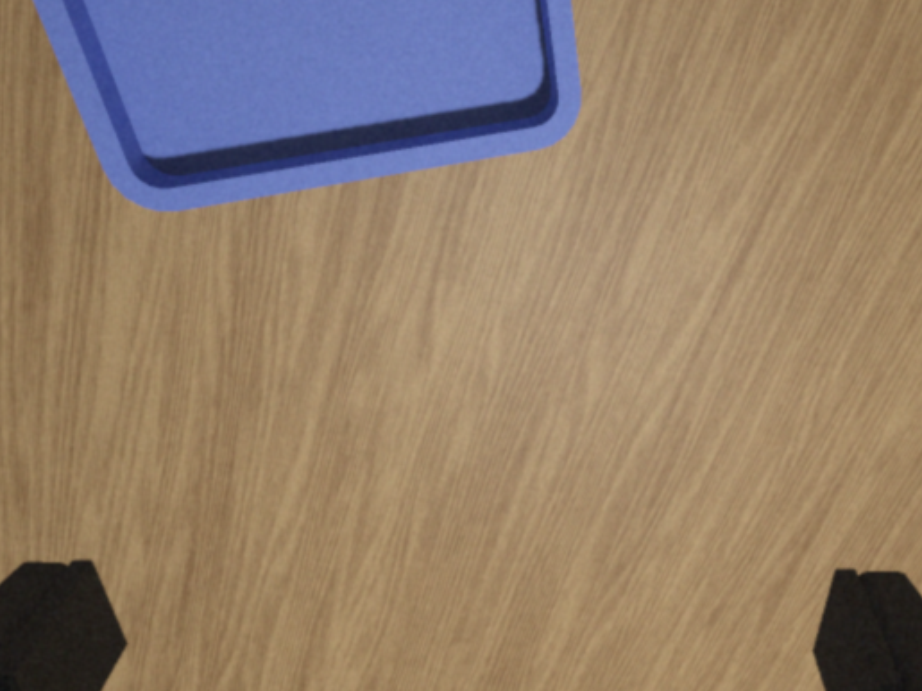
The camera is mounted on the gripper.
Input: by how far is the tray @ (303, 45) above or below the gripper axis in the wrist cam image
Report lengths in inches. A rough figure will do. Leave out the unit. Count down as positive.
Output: -1
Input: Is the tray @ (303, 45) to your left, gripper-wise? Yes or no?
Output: Yes.
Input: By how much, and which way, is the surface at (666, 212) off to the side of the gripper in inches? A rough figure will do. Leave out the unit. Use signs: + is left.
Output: -2
